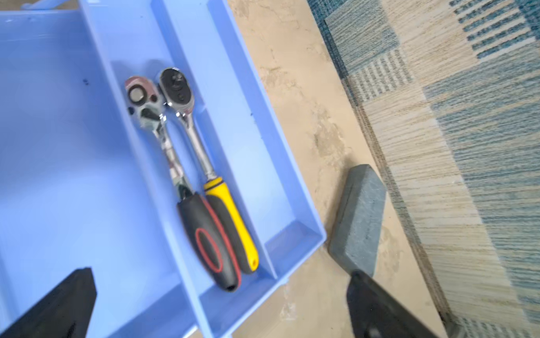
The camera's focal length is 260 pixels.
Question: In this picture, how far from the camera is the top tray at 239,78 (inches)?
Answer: 9.2 in.

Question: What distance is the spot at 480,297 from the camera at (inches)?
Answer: 23.5 in.

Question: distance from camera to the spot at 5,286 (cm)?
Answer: 12.8 cm.

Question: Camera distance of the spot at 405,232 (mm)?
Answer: 647 mm.

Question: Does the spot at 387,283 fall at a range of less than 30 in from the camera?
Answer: Yep.

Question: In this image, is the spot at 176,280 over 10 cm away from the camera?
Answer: Yep.

